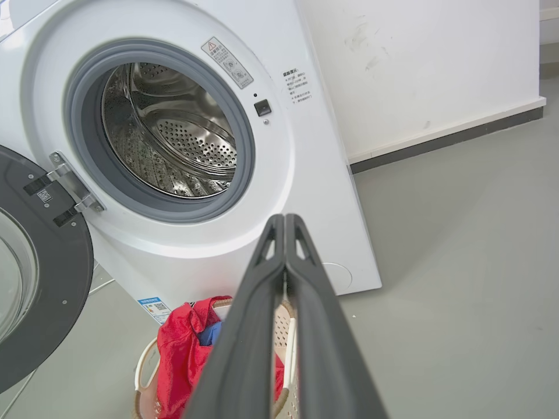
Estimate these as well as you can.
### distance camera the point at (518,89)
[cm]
90.6

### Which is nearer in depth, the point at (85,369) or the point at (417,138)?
point at (85,369)

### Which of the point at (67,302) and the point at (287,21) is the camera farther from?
point at (67,302)

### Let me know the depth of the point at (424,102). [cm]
96.1

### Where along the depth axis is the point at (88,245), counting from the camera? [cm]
58.2

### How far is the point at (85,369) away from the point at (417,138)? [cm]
131.1

